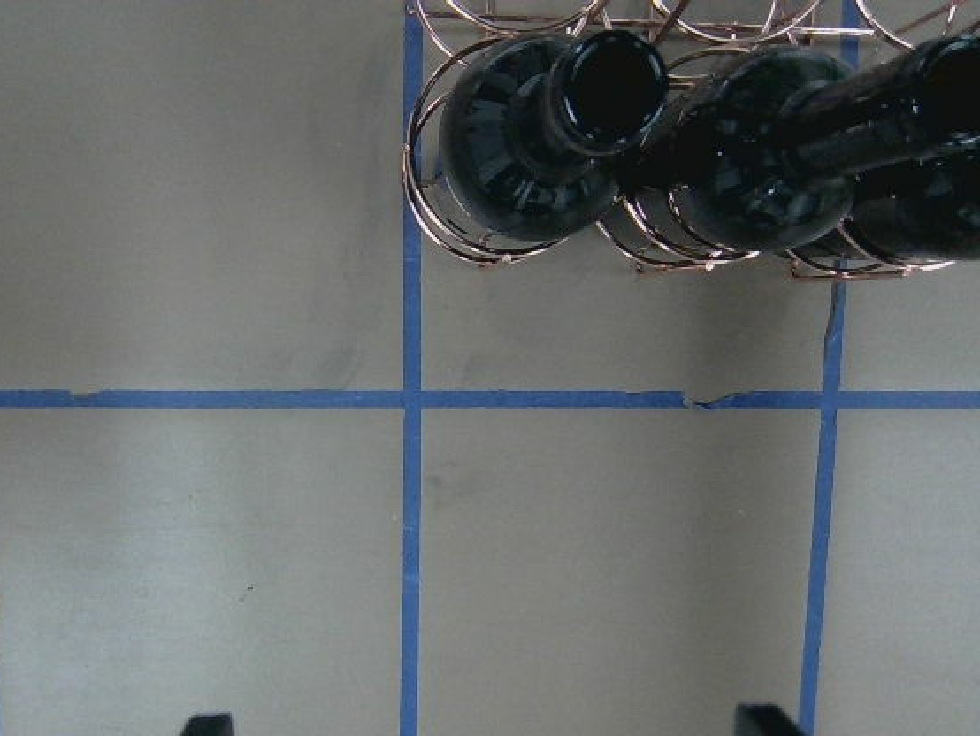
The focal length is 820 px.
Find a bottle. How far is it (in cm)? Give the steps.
Pixel: (757, 151)
Endpoints: (798, 49), (809, 241)
Size in the image = √((809 - 798)² + (241 - 49)²) = 192 px
Physical size ≈ 6.7 cm
Distance = focal length · physical size / size in the image = 820 · 6.7 / 192 = 28.6 cm
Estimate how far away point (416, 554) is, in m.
0.472
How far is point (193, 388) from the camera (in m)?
0.457
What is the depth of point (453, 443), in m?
0.464
